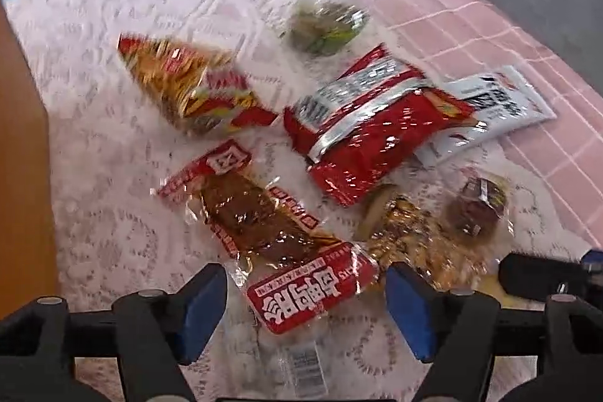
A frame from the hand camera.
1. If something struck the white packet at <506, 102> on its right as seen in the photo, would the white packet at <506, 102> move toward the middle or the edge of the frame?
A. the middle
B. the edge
A. the middle
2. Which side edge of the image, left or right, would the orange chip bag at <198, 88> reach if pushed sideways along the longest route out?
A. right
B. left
A. right
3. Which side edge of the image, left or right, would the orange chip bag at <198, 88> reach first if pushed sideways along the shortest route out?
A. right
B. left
B. left
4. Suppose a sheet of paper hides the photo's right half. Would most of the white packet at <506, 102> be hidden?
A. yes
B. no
A. yes
